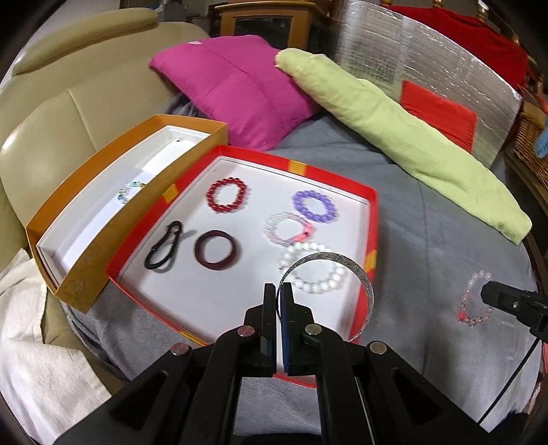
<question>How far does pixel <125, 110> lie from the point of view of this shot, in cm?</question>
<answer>Depth: 32 cm.</answer>
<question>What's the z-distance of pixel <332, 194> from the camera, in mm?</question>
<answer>It's roughly 305 mm from the lens.</answer>
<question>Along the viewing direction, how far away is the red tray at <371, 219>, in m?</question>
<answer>The depth is 0.26 m.</answer>
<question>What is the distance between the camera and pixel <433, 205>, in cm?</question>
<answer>35 cm.</answer>
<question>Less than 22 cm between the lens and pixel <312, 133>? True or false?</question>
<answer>False.</answer>
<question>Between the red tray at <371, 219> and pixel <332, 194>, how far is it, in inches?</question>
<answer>I'd say 3 in.</answer>
